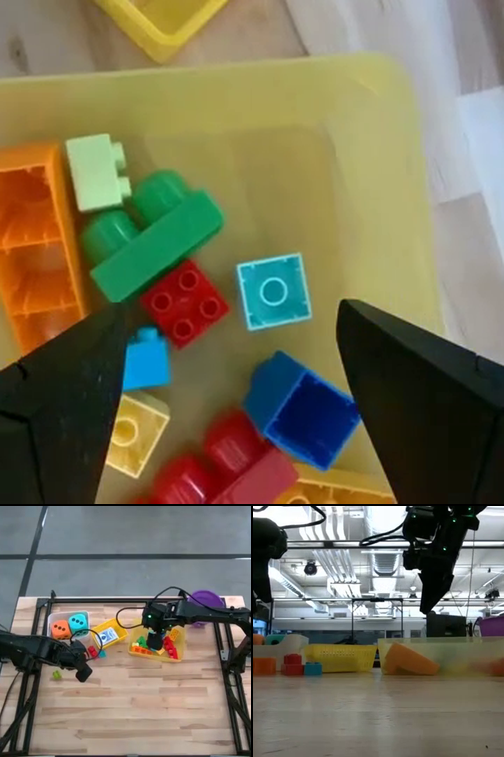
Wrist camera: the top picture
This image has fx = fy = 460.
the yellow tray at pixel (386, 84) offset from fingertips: right 0.07 metres, then up 0.05 metres, then forward 0.11 metres
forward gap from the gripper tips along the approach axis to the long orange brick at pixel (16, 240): 0.08 metres
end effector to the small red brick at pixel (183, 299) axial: 0.10 metres
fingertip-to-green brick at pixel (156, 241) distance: 0.10 metres
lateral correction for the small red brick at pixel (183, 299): left
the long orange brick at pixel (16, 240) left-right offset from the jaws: left 0.08 metres
